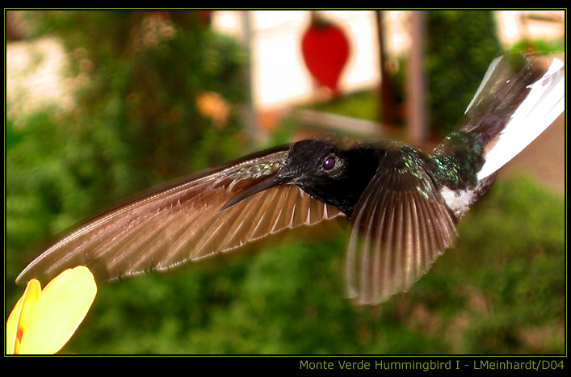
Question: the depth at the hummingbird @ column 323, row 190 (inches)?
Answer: Depth: 9.7 in.

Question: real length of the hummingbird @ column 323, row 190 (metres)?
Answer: 0.130 m.

